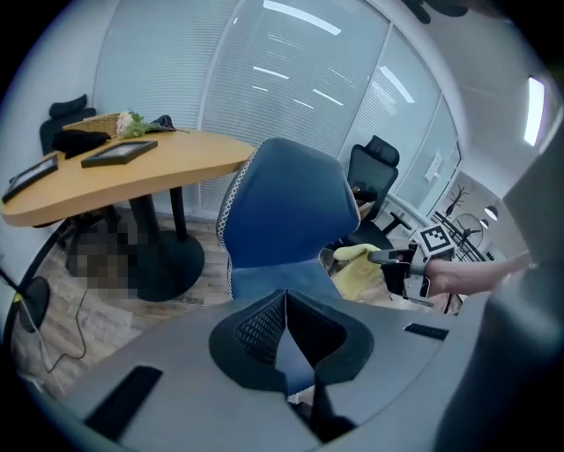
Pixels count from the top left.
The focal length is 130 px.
In this image, the depth of the backrest at (292, 211) is roughly fourteen inches.
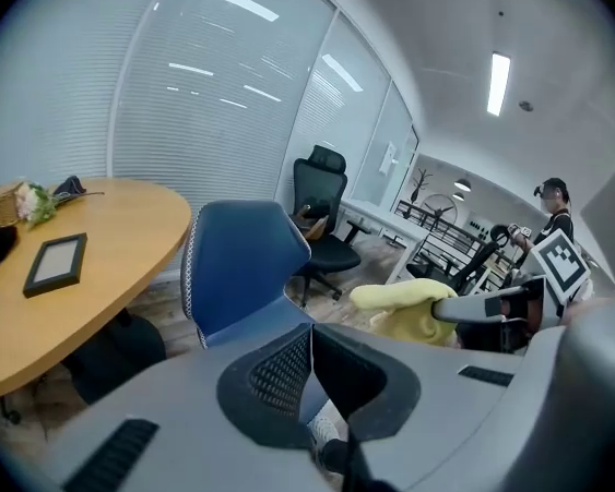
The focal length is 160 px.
In this image, the depth of the chair at (239, 273) is roughly seventeen inches.
